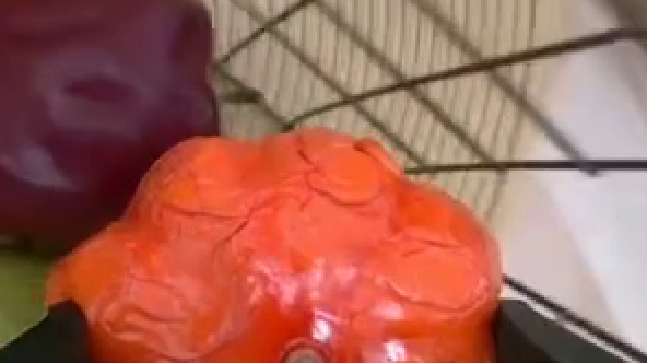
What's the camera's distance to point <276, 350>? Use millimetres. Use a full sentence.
Looking through the camera, point <276, 350> is about 95 mm away.
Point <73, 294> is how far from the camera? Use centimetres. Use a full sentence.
The distance from the camera to point <73, 294> is 9.6 cm.
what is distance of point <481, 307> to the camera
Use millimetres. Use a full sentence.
Relative to the camera, point <481, 307> sits at a depth of 100 mm.
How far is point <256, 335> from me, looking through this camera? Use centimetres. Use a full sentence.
Point <256, 335> is at a depth of 9.4 cm.
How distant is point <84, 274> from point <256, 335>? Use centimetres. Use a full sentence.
The distance from point <256, 335> to point <84, 274> is 2.6 cm.
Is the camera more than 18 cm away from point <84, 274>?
no
